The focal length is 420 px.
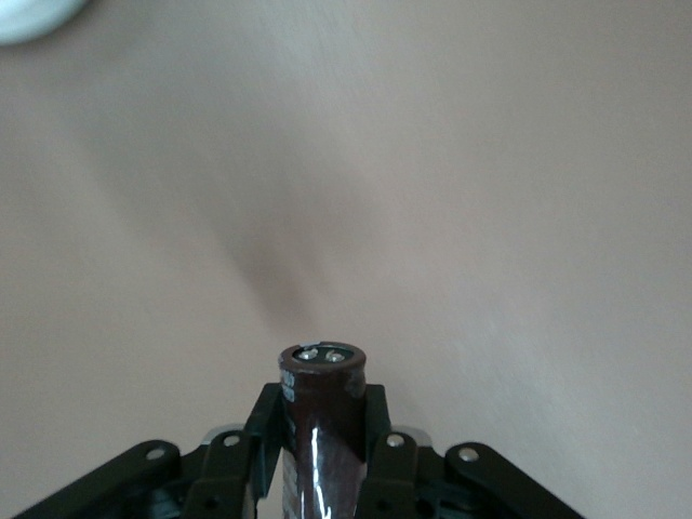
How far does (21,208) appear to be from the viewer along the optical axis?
0.246m

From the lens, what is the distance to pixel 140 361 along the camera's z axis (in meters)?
0.258

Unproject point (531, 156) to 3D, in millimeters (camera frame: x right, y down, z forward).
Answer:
(99, -59, 227)

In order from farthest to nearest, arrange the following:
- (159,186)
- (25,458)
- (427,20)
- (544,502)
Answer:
(25,458) > (159,186) > (427,20) > (544,502)

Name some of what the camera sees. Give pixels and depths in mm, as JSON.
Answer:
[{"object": "dark-brown cylindrical electrolytic capacitor", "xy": [321, 422], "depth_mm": 134}]

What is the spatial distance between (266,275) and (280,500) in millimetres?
148

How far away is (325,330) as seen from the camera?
0.816 ft

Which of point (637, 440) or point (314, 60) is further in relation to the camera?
point (637, 440)

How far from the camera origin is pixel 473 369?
24.8 centimetres

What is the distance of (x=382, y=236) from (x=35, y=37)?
0.220m

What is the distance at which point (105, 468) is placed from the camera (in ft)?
0.339

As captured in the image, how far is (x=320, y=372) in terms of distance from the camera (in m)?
0.134

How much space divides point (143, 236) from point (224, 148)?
0.071 m

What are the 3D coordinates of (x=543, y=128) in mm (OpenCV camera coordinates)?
(105, -73, 225)

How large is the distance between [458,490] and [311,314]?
155 mm

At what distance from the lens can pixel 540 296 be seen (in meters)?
0.239

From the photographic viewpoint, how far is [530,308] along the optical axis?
24.1 cm

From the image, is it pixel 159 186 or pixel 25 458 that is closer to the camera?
pixel 159 186
